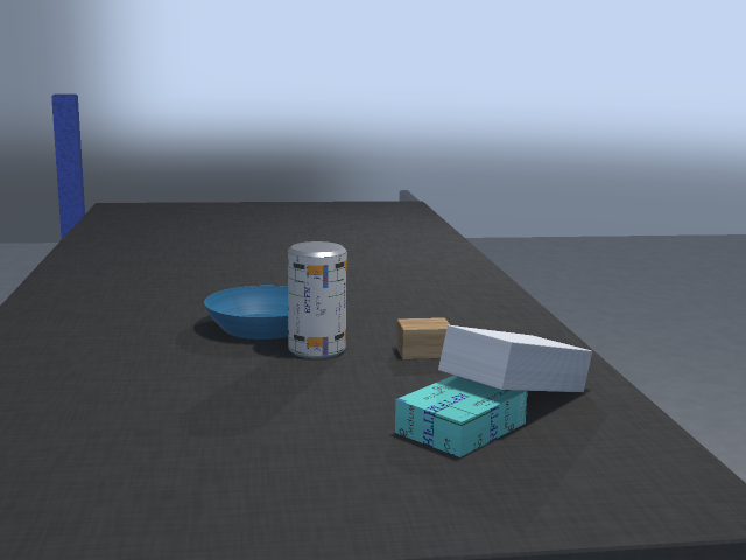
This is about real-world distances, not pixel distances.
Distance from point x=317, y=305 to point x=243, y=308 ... 21 cm
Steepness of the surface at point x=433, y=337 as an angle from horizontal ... 90°
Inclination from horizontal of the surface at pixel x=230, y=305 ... 54°
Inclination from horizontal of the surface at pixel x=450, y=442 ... 90°
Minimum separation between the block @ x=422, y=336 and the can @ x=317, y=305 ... 6 cm
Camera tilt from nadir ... 76°
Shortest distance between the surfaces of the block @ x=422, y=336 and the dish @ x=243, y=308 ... 11 cm
